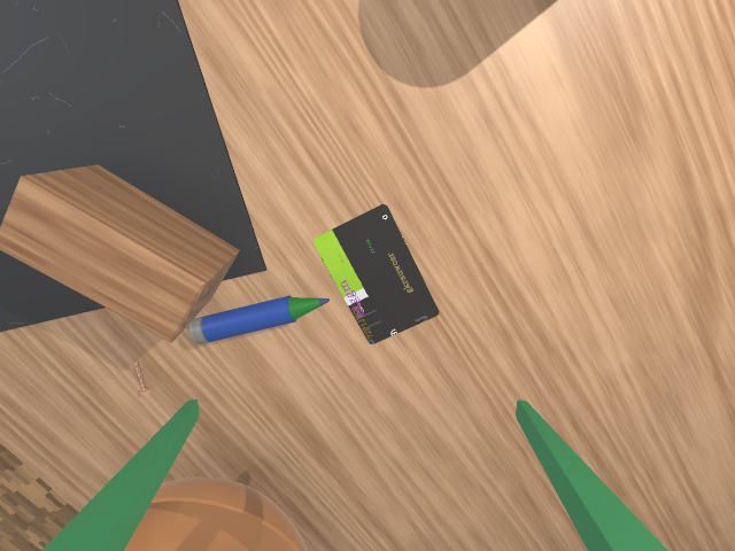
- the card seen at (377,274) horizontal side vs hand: right
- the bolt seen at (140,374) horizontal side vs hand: left
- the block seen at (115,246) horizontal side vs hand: left
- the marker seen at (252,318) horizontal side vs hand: left
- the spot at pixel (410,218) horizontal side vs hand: right
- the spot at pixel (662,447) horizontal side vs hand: right
